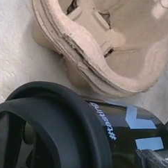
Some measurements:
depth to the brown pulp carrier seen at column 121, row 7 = 25 cm
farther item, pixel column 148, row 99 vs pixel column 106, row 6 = pixel column 148, row 99
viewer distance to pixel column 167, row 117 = 30 cm
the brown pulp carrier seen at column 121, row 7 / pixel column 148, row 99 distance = 9 cm
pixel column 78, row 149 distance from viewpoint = 13 cm
